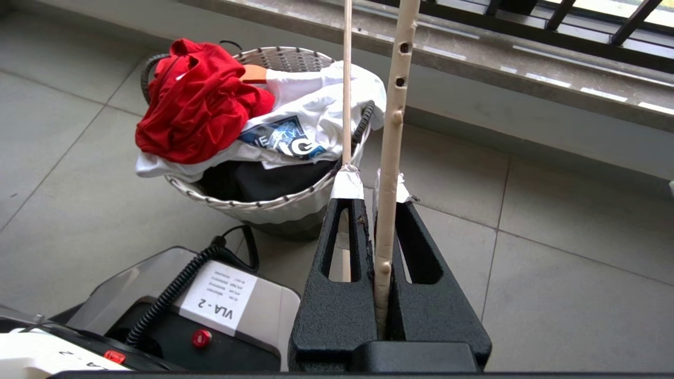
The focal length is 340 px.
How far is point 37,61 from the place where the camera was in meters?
1.12

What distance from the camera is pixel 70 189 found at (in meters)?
0.93

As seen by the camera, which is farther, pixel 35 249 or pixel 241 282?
pixel 35 249

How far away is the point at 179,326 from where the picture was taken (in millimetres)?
548

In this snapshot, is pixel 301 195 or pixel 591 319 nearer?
pixel 301 195

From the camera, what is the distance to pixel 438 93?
854mm

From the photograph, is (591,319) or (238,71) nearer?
(238,71)

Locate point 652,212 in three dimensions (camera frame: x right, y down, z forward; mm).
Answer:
(801, 54, 866)

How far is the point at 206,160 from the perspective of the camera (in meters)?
0.58

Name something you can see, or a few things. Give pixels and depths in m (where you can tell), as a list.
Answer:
- garment (195,100): 0.512 m
- hanger (392,147)

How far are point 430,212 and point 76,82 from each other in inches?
46.10

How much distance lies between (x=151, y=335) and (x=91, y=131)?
0.76 m

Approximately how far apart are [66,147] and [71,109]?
0.14m

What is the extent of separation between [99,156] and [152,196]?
227 mm

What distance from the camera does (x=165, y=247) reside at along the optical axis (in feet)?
2.82

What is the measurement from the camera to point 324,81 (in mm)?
618

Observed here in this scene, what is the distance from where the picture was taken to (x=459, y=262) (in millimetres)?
835

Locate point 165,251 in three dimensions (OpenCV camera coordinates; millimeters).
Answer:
(-304, 106, 596)
